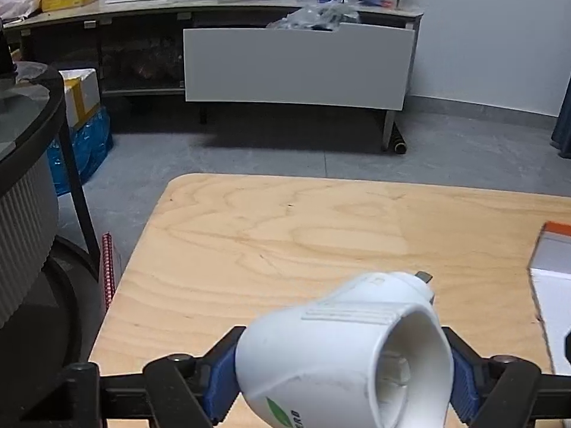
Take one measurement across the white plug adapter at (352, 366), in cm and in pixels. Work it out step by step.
Actual size ≈ 6.0 cm
Opposite edges: (234, 366), (453, 366)
Apparent size = 453 - 234 = 219 px
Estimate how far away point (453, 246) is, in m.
0.370
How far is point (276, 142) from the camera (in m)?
1.305
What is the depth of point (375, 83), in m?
1.096
